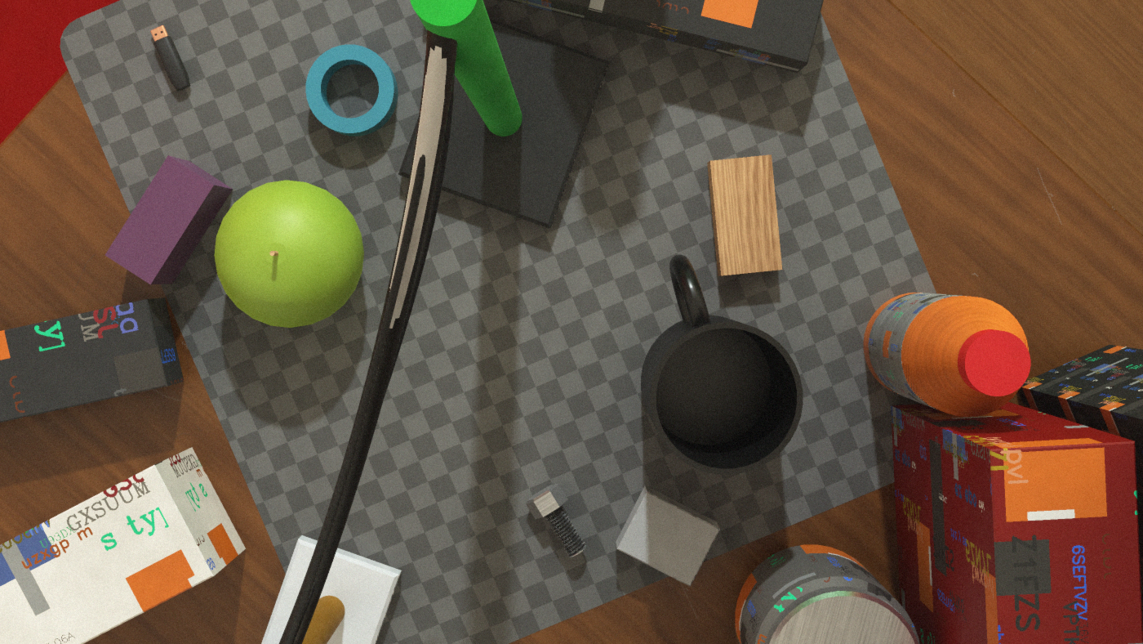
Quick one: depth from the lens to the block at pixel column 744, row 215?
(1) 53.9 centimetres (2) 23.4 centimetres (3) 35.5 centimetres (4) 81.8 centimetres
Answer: (4)
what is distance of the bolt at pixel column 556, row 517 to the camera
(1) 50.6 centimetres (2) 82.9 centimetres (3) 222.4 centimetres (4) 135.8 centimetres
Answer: (2)
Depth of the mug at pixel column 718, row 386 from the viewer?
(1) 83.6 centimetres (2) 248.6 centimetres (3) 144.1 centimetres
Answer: (1)
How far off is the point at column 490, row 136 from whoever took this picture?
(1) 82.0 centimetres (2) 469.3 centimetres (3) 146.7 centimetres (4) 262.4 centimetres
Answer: (1)
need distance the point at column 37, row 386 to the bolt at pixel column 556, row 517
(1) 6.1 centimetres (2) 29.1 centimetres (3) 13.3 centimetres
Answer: (2)
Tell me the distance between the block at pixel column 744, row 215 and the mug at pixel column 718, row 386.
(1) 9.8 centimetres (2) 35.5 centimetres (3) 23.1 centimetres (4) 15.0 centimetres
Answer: (1)
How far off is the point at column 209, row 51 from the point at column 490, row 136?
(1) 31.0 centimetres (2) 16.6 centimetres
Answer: (2)
